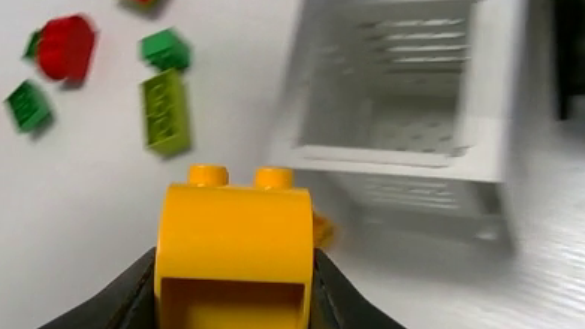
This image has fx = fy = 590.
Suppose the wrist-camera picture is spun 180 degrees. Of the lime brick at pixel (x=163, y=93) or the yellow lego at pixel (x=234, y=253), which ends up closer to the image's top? the yellow lego
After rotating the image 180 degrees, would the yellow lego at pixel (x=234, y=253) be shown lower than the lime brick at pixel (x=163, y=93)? no
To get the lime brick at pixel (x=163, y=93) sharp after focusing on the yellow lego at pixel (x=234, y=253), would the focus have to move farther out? yes
